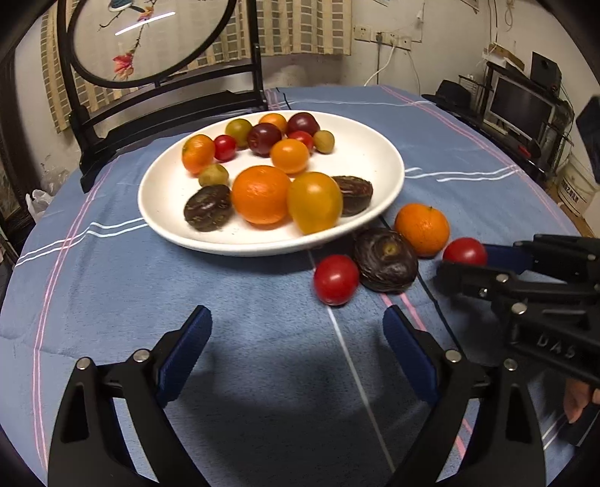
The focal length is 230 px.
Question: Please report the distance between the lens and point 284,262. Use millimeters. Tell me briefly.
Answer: In camera coordinates, point 284,262 has a depth of 158 mm.

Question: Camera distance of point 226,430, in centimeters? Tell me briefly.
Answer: Point 226,430 is at a depth of 8.8 cm.

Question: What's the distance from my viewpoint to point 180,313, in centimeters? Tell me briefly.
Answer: In this image, the depth of point 180,313 is roughly 13.4 cm.

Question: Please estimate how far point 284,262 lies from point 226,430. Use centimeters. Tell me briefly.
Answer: Point 284,262 and point 226,430 sit about 11.4 cm from each other.

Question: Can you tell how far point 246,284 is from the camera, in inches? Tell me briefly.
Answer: In this image, the depth of point 246,284 is roughly 5.8 in.

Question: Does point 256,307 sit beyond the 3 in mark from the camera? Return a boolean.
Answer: true

